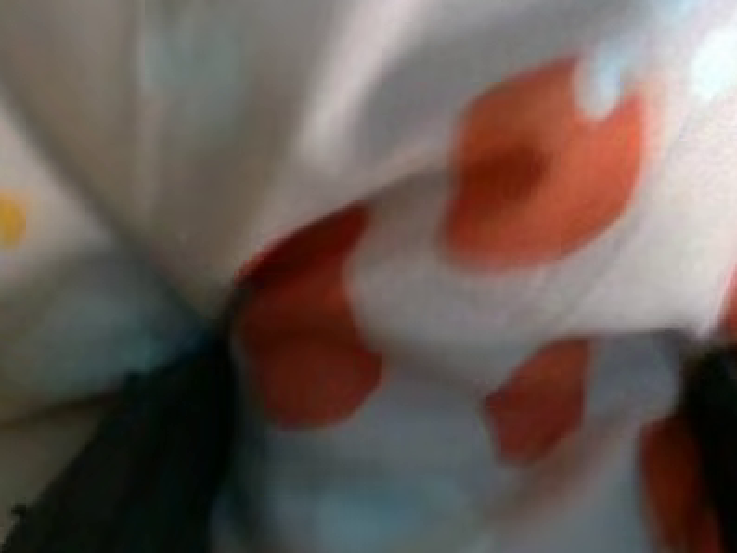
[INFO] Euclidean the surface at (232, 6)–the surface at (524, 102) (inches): 1.1
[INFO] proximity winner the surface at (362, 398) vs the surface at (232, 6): surface at (232, 6)
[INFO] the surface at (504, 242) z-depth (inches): 2.9
